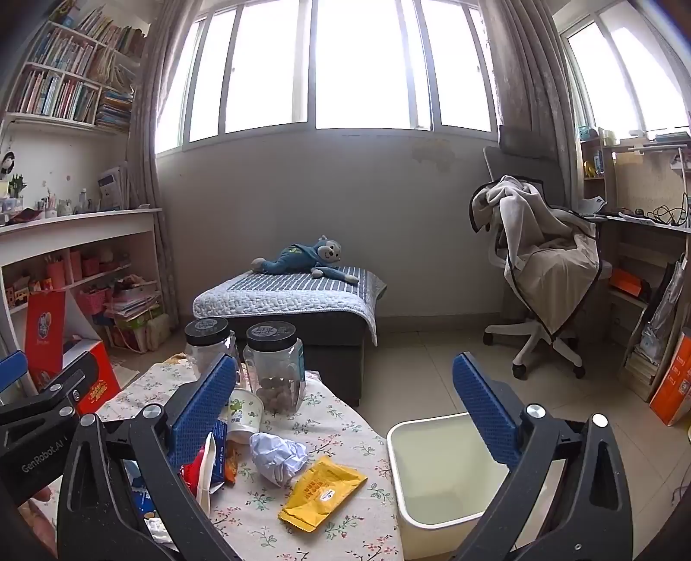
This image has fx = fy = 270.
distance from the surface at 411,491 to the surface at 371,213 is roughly one hundred sixteen centimetres
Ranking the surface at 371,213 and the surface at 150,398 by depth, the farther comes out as the surface at 371,213.
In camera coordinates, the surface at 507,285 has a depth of one hundred thirty-one centimetres.
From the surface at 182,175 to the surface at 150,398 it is one hundred twenty-six centimetres.
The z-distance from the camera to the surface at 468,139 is one hundred sixteen centimetres.
